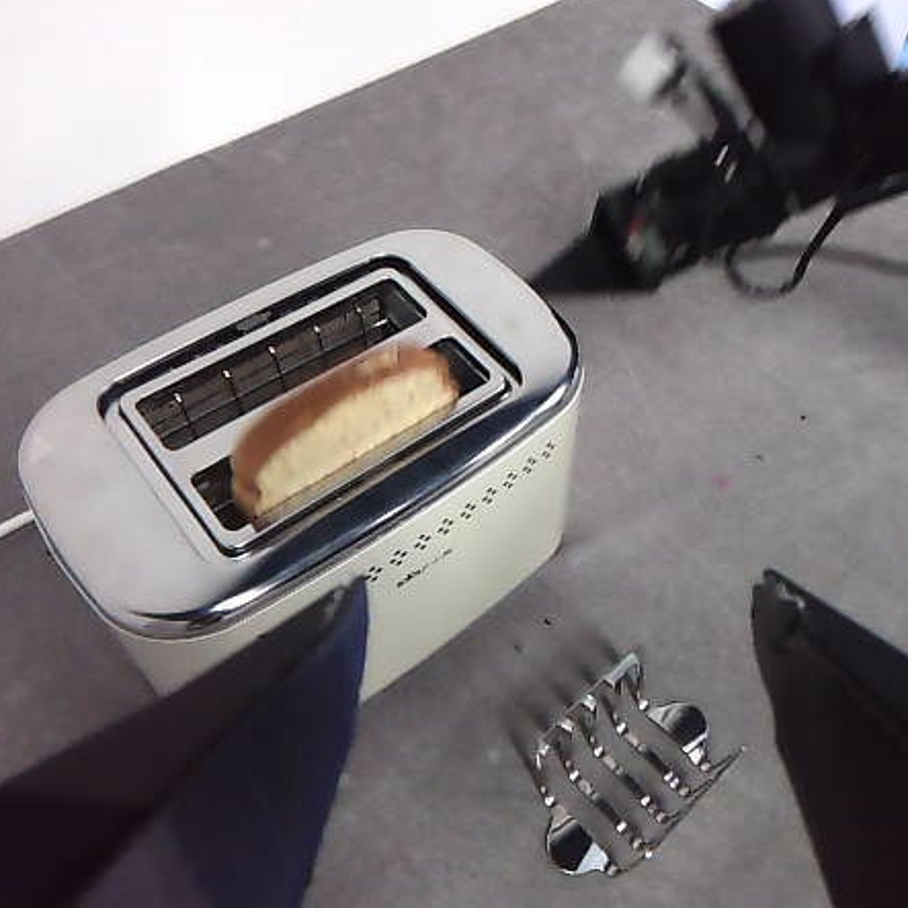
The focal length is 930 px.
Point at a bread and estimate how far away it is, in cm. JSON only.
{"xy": [343, 423], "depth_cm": 39.2}
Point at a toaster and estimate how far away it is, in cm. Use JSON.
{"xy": [445, 521], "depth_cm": 43.4}
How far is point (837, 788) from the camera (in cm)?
10.4
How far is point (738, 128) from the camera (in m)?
0.60
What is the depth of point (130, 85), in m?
0.74
